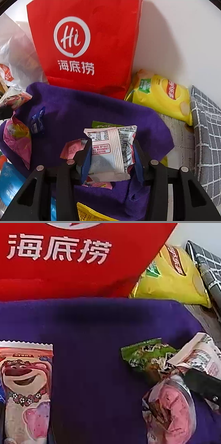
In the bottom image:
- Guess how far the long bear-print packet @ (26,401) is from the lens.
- The depth is 101 millimetres.
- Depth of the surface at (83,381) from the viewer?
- It's about 241 millimetres away.
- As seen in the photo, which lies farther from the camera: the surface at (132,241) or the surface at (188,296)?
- The surface at (188,296) sits farther back.
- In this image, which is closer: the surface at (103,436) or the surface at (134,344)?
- The surface at (103,436), it seems.
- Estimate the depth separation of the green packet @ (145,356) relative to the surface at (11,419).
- Just about 167 millimetres.
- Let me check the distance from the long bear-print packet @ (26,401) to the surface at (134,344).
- About 186 millimetres, straight-line.
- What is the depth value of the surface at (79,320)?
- Estimated at 266 millimetres.
